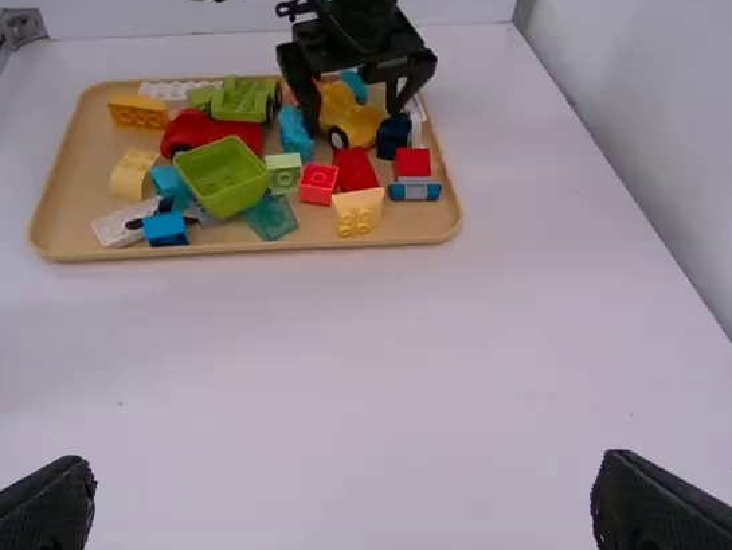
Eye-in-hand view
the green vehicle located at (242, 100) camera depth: 21.1 inches
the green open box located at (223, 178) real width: 2.7 inches
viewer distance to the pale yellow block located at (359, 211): 17.8 inches
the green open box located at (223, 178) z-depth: 18.7 inches
